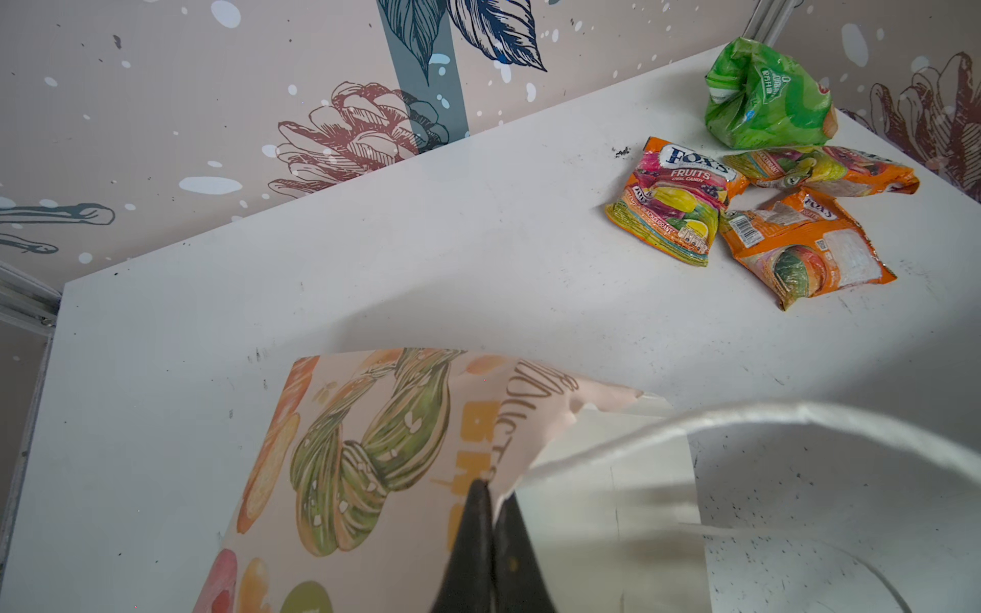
If I poke the green packet at (771, 107) on its left side, will it slide toward the centre of the photo?
no
With the camera turning leftward, would whatever is at the centre of the current view leave the shot earlier or later than the green packet at (771, 107)?
later
